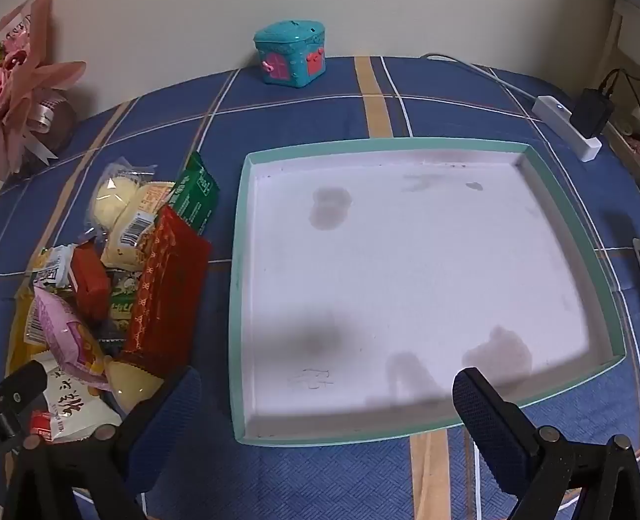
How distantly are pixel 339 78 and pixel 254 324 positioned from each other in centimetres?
35.7

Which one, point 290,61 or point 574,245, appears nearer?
point 574,245

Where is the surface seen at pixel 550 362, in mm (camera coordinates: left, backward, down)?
(-174, -172, 74)

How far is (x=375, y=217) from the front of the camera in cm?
24.7

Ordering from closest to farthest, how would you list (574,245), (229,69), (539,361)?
(539,361)
(574,245)
(229,69)

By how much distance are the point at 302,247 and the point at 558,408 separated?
9.45 inches

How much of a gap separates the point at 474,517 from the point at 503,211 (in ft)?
0.832

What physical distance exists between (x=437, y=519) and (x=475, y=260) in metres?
0.194

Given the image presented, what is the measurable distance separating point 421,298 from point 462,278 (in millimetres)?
38

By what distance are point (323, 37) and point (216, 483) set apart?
19.64 inches

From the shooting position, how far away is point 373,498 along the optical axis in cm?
14.4

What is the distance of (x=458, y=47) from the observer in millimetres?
392

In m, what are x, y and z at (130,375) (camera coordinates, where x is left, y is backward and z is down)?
(0.119, -0.153, 0.070)

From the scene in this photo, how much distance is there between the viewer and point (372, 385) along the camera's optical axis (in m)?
0.182

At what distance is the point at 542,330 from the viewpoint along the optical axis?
7.28 inches

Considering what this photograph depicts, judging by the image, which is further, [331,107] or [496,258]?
[331,107]

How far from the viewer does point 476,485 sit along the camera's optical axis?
13.8 cm

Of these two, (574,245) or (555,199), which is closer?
(574,245)

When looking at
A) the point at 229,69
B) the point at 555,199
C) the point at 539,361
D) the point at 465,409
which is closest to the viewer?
the point at 465,409

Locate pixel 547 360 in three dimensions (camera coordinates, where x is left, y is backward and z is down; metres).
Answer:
(-0.172, -0.173, 0.073)

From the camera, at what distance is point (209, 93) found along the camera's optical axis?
39.4 centimetres

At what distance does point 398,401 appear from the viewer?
0.573 ft

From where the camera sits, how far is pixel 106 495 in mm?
37
